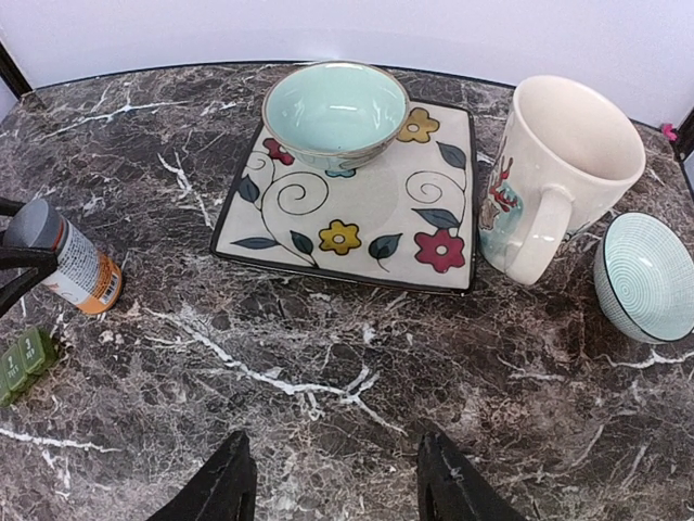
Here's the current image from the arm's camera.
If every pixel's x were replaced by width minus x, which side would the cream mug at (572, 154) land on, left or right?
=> left
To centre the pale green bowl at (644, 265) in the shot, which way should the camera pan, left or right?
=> right
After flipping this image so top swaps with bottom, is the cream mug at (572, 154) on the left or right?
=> right
